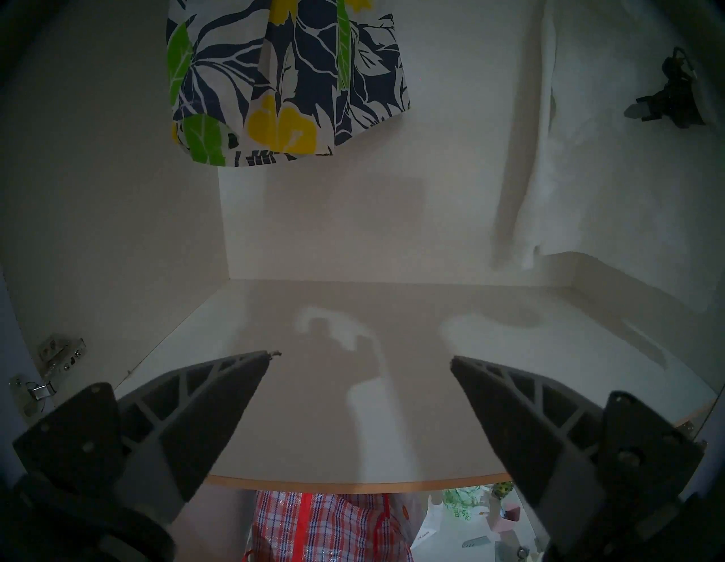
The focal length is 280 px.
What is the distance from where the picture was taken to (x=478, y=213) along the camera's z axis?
26.22 inches

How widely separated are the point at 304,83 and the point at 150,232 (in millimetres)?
317

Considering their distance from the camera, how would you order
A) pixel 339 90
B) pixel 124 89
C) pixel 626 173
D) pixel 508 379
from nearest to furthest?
pixel 508 379, pixel 124 89, pixel 339 90, pixel 626 173

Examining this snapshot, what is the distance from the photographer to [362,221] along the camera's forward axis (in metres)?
0.67

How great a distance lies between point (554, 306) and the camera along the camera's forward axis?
62.1 cm

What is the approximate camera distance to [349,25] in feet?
1.21

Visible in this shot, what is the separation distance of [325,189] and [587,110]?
63.1cm

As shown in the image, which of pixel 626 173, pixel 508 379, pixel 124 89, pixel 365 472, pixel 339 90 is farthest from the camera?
pixel 626 173

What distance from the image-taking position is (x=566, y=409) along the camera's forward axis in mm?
65

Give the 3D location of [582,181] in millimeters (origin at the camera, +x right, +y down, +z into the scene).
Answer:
(528, -232, 579)

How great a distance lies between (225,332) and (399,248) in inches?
17.33

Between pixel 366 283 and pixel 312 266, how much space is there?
0.482ft

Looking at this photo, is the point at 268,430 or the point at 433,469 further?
the point at 268,430

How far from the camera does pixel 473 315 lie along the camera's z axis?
568 millimetres

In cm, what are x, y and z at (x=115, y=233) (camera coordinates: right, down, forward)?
(-32.3, -6.0, 31.3)

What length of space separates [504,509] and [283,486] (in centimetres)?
97.5

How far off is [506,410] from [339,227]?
0.62 metres

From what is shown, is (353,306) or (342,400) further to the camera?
(353,306)

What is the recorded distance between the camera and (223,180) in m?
0.61

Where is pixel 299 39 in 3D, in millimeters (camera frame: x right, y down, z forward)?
(-74, -288, 289)

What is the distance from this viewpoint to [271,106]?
0.26 m

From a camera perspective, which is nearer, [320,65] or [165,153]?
[320,65]

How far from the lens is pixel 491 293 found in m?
0.69
